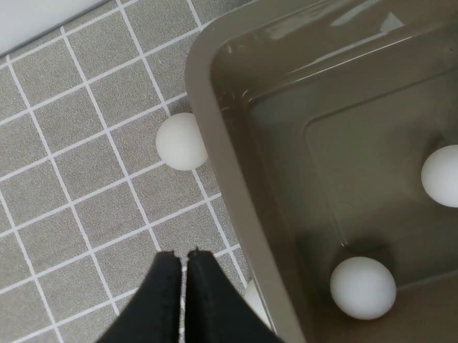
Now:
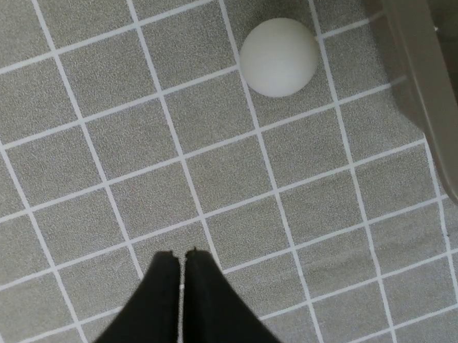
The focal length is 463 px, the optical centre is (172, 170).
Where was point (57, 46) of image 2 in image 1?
[113, 295]
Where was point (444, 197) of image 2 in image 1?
out of view
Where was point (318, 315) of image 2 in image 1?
out of view
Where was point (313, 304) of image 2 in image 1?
out of view
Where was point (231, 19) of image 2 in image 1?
[241, 265]
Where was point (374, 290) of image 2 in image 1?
out of view
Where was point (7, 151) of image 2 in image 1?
out of view
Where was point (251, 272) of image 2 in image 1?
out of view
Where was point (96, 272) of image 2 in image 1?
out of view
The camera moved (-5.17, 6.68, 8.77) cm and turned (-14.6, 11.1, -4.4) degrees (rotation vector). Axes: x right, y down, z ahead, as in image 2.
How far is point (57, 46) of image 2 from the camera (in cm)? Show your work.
Match in image 1: (113, 295)
Lens distortion: small
Corrected for the turn = (113, 295) rotated by (14.6, -11.1, 4.4) degrees = (17, 168)
Parallax in y = 168 - 46 = 122 px
Pixels from centre = 168 - 170 = -2 px
Depth = (focal length * move down - pixels from centre * move ahead) / parallax = (463 * 6.68 - (-2) * 8.77) / 122 = (3092.84 - (-17.54)) / 122 = 3110.38 / 122 = 25.5 cm
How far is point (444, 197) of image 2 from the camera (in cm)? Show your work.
Match in image 1: out of view, so can't triangulate
Depth ~ 29.2 cm
